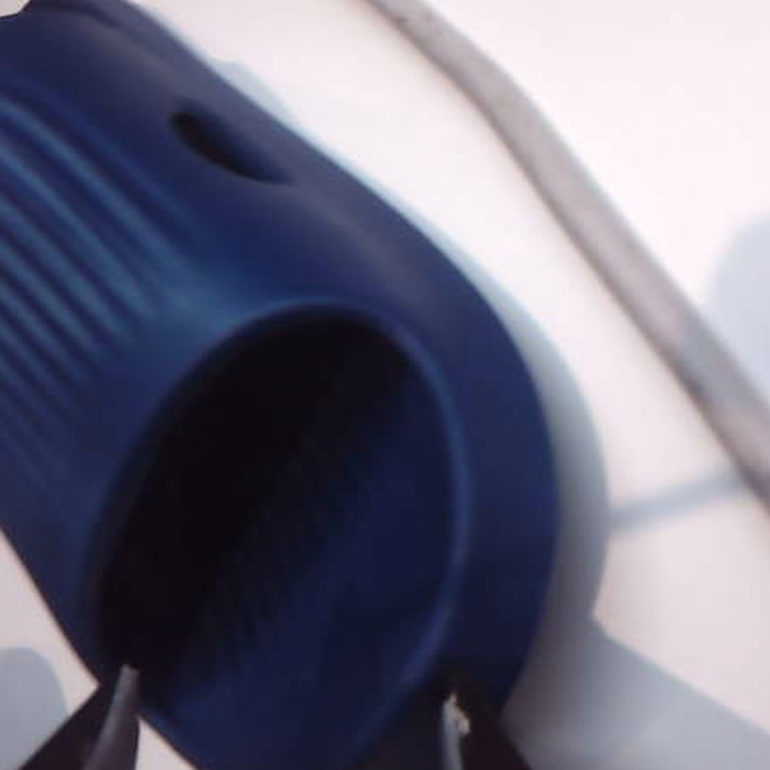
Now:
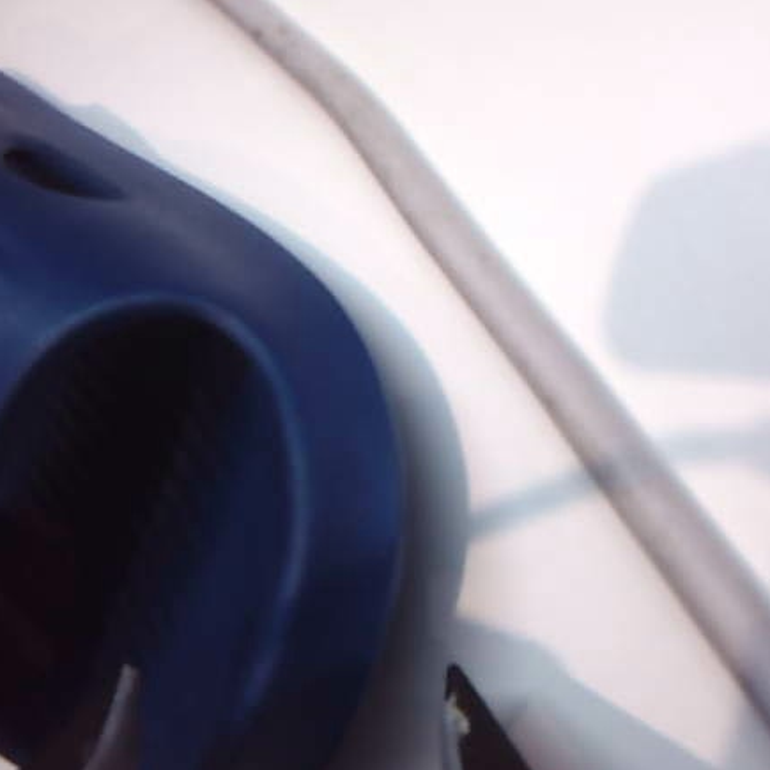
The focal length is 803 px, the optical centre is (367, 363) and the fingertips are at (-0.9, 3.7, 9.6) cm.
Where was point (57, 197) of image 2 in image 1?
[230, 177]
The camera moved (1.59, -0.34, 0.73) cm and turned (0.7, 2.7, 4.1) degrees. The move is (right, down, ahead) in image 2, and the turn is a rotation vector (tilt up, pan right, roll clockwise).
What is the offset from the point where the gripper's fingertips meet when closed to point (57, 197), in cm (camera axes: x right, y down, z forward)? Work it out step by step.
Same point in image 1: (230, 177)
Lens distortion: small
Corrected for the turn = (230, 177) rotated by (-0.7, -2.7, -4.1) degrees = (178, 197)
Disparity in x = 178 - 57 = 121 px
Pixels from centre = 178 - 367 = -189 px
Depth = (focal length * move right - pixels from centre * move ahead) / disparity = (803 * 1.59 - (-189) * 0.73) / 121 = (1276.77 - (-137.97)) / 121 = 1414.74 / 121 = 11.7 cm
Right of the camera = (x - centre x) * depth / focal length = (57 - 367) * 11.7 / 803 = -4.5 cm
Down from the camera = (y - centre y) * depth / focal length = (197 - 363) * 11.7 / 803 = -2.4 cm
From the fingertips = (right, down, depth) - fingertips = (-4.5, -2.4, 11.7) - (-0.9, 3.7, 9.6) = (-3.6, -6.1, 2.1) cm
Would the fingertips close on that exact spot? no
